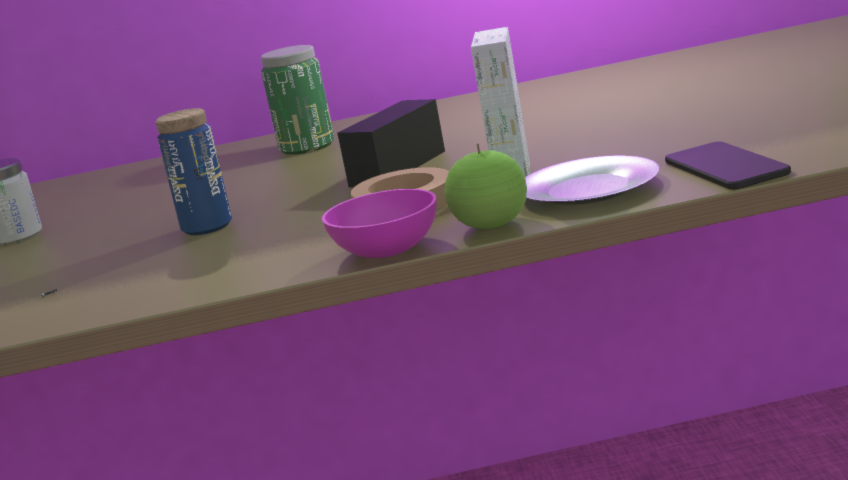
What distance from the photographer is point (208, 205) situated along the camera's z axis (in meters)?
1.50

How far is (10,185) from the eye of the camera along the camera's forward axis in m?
1.60

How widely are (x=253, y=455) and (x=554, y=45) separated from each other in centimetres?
81.9

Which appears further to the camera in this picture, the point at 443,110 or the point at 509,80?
the point at 443,110

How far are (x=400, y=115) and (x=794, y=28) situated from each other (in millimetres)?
735

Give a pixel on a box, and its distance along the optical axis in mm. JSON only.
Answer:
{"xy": [500, 95], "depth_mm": 1426}

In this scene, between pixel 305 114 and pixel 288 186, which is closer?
pixel 288 186

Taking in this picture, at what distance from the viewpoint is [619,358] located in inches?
85.56

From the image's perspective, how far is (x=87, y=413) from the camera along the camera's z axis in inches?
82.16

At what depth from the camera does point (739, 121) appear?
61.11 inches

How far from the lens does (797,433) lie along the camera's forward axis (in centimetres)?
211.5

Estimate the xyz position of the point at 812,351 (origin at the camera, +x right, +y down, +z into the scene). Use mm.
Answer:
(656, 188, 2213)

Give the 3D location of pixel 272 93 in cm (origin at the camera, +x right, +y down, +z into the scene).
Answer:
(-20.6, -19.9, 178.2)

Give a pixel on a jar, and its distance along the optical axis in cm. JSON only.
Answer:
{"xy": [193, 171], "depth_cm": 148.2}

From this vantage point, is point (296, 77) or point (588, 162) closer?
point (588, 162)

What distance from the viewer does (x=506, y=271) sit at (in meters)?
2.10

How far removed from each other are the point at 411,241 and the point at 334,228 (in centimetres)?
7.7

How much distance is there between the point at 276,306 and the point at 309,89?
562 mm

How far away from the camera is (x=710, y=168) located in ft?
4.49
